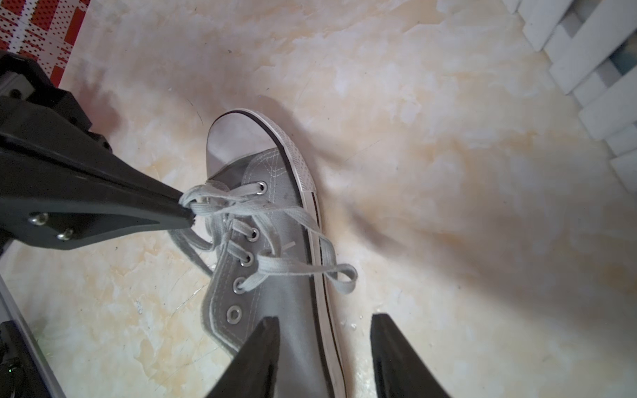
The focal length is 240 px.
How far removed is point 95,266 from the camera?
12.51 inches

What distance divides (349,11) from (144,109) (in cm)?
28.9

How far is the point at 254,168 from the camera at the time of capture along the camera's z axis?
181mm

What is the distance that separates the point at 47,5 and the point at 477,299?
78.6 cm

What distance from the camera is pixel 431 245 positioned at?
16.2 centimetres

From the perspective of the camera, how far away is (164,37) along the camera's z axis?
0.331 metres

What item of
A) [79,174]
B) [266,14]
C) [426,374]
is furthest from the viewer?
[266,14]

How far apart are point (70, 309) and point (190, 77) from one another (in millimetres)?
335

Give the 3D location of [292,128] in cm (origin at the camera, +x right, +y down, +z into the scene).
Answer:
(-2.4, -6.1, 22.2)

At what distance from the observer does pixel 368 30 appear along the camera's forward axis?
8.10 inches

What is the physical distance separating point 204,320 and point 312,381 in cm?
7.5

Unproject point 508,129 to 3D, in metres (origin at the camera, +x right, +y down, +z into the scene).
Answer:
(0.126, -0.043, 0.154)

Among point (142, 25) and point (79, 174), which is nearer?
point (79, 174)

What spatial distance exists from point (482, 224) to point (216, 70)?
11.90 inches

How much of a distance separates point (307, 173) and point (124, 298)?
27.4 cm

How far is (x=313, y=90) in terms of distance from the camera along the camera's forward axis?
0.719ft

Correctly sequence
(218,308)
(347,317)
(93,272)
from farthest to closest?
(93,272) → (347,317) → (218,308)

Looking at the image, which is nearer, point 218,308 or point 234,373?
point 234,373

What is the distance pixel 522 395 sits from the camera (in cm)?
13.3

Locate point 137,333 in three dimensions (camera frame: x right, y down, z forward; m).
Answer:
(-0.203, 0.141, 0.267)

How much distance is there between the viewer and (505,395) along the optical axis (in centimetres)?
13.6

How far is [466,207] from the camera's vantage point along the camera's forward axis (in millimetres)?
157

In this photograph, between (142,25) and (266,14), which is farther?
(142,25)
